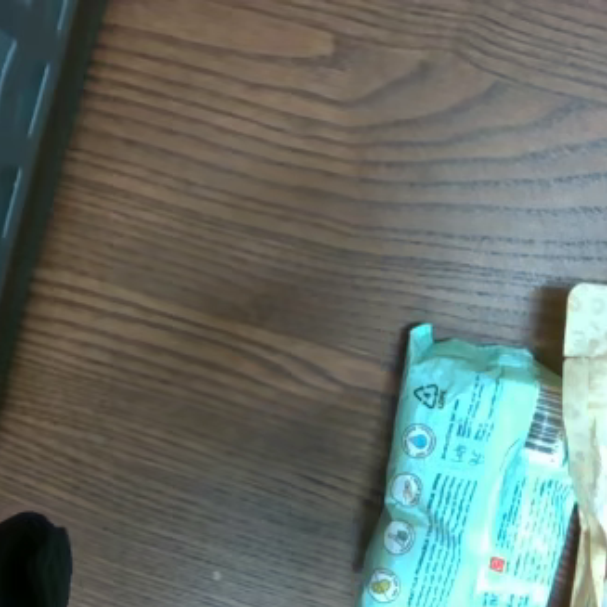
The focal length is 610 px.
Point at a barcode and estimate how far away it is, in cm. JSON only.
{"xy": [546, 442], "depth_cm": 22.7}
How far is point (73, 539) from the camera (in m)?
0.266
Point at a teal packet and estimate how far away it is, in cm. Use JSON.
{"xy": [468, 541], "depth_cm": 22.6}
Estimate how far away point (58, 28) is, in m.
0.200
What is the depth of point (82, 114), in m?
0.250
